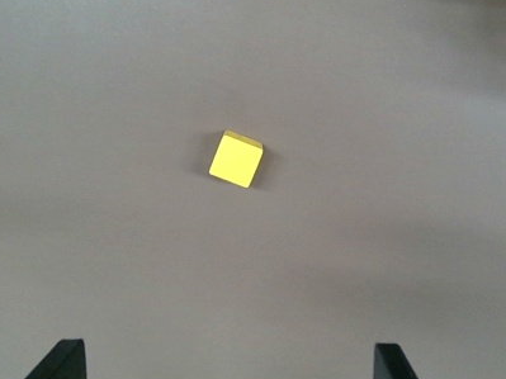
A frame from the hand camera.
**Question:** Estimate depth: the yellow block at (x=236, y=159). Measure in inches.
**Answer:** 22.4 inches

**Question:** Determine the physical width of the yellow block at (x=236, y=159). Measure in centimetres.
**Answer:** 4.8 centimetres

